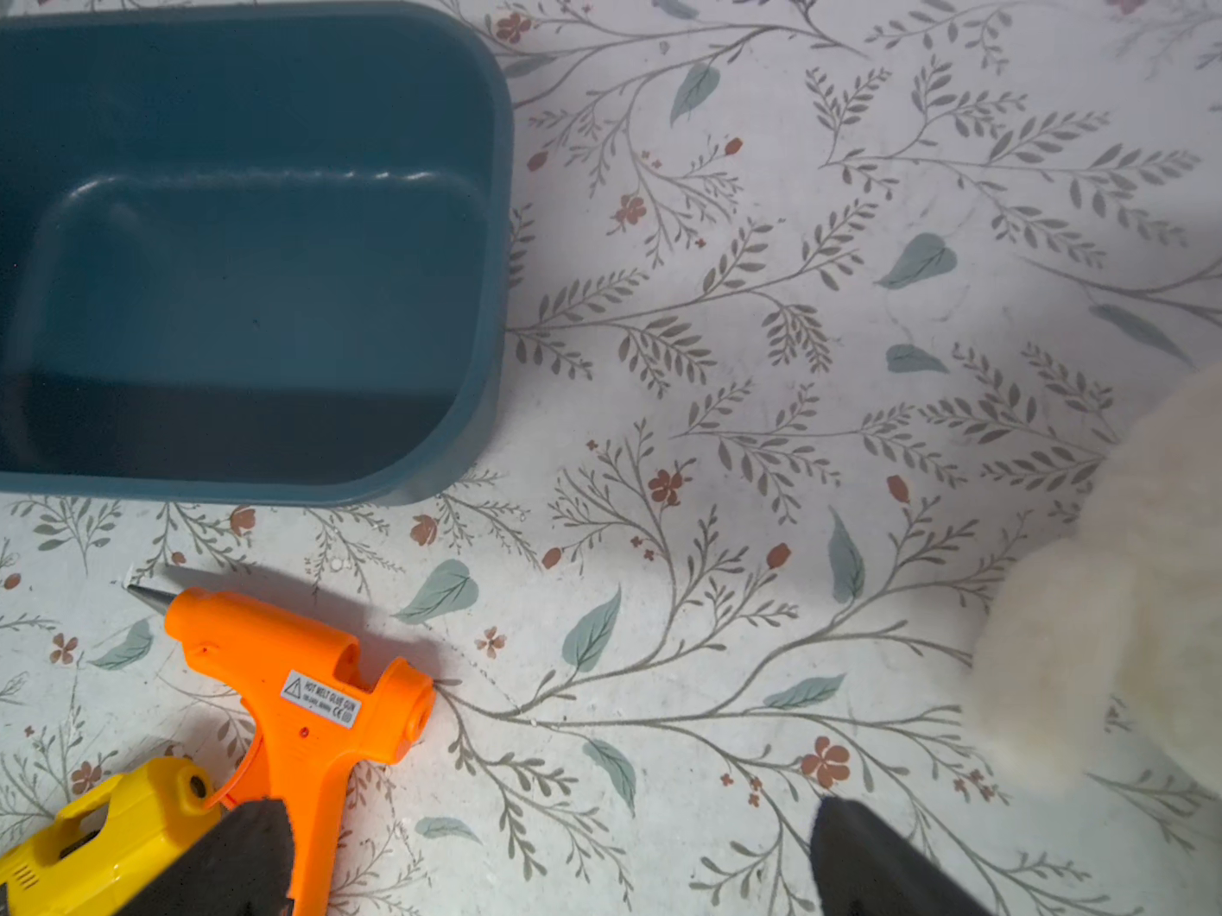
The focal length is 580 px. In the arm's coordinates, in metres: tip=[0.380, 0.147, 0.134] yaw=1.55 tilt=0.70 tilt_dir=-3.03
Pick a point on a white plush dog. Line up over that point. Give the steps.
White plush dog: pixel (1205, 606)
Where the gripper would land: (589, 736)
Offset right in the picture ≈ 0.150 m
Offset up in the picture ≈ 0.039 m
Picture right, in the arm's axes = (cos(yaw), sin(yaw)) = (cos(1.55), sin(1.55)) = (0.021, 1.000)
Picture up, in the arm's axes = (-sin(yaw), cos(yaw)) = (-1.000, 0.021)
Move = offset right × picture right + offset up × picture up = 0.150 × (0.021, 1.000) + 0.039 × (-1.000, 0.021) = (-0.036, 0.151) m
New position = tip + move = (0.380, 0.147) + (-0.036, 0.151) = (0.344, 0.298) m
Distance to move = √((-0.036)² + 0.151²) = 0.155 m
Lined up to begin with (within 0.02 m)? 0.155 ≥ 0.02, so no
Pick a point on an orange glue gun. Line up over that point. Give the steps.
Orange glue gun: pixel (329, 721)
Where the gripper would land: (589, 736)
Offset right in the picture ≈ -0.089 m
Offset up in the picture ≈ 0.006 m
Picture right, in the arm's axes = (cos(yaw), sin(yaw)) = (cos(1.55), sin(1.55)) = (0.021, 1.000)
Picture up, in the arm's axes = (-sin(yaw), cos(yaw)) = (-1.000, 0.021)
Move = offset right × picture right + offset up × picture up = -0.089 × (0.021, 1.000) + 0.006 × (-1.000, 0.021) = (-0.008, -0.089) m
New position = tip + move = (0.380, 0.147) + (-0.008, -0.089) = (0.372, 0.058) m
Distance to move = √((-0.008)² + (-0.089)²) = 0.089 m
Lined up to begin with (within 0.02 m)? 0.089 ≥ 0.02, so no
